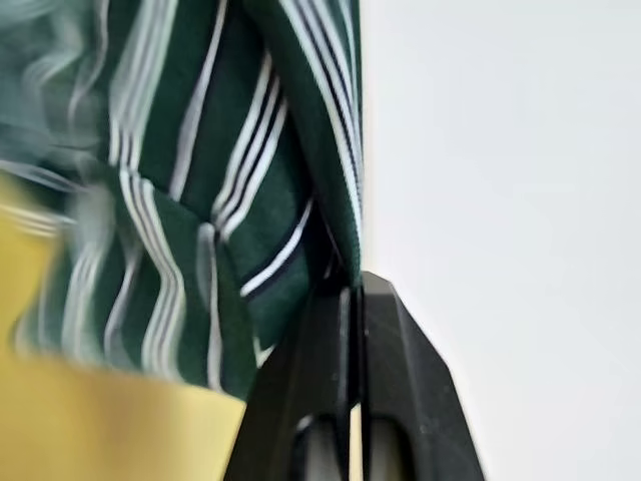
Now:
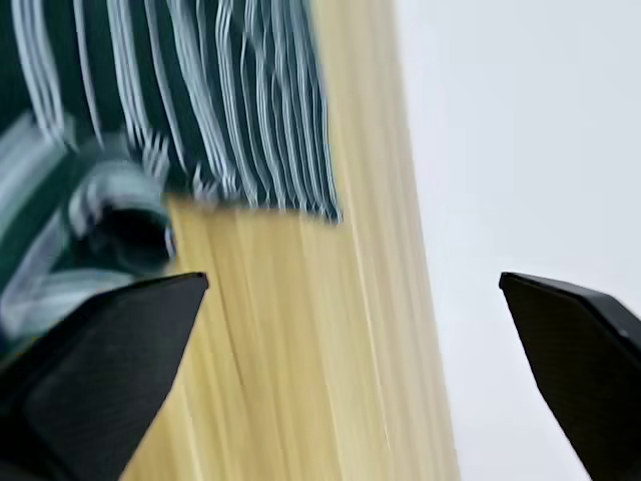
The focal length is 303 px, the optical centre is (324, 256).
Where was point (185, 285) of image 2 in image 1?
on the gripper
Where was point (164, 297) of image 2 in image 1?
on the gripper
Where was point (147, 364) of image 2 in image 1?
on the gripper
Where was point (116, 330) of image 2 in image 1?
on the gripper
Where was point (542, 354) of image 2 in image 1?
on the gripper
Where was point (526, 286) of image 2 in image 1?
on the gripper
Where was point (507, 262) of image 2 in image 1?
[430, 313]
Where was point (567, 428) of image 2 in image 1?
on the gripper
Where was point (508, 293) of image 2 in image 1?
on the gripper
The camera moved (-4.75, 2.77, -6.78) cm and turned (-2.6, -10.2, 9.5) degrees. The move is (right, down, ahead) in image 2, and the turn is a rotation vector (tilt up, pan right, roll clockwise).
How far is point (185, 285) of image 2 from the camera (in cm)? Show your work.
Match in image 1: it moves with the camera, so can't triangulate
Depth ≈ 8.3 cm
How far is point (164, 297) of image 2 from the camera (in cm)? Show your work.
Match in image 1: it moves with the camera, so can't triangulate
Depth ≈ 7.4 cm
